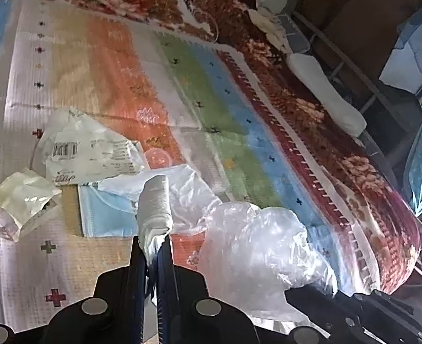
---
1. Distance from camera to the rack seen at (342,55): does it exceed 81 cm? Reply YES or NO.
YES.
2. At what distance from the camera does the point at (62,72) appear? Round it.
50 cm.
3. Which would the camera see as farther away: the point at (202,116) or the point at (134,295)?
The point at (202,116).
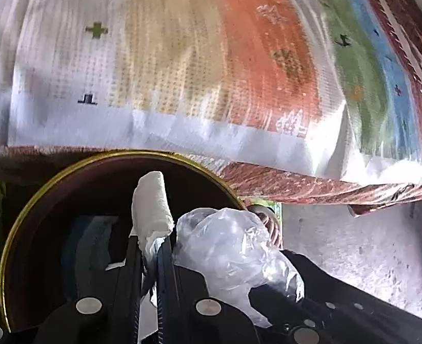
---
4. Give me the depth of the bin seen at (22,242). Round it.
21 cm.
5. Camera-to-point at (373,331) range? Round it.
16 cm.
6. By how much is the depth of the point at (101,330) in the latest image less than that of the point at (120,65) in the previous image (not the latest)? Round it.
54 cm.
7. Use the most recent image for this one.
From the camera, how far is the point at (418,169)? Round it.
46 cm.
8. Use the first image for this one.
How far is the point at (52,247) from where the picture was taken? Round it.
30 cm.
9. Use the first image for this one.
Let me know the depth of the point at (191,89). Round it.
70 cm.
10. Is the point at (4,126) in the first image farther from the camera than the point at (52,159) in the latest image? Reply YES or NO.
YES.
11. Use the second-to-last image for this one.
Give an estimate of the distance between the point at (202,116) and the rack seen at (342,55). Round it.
81 cm.
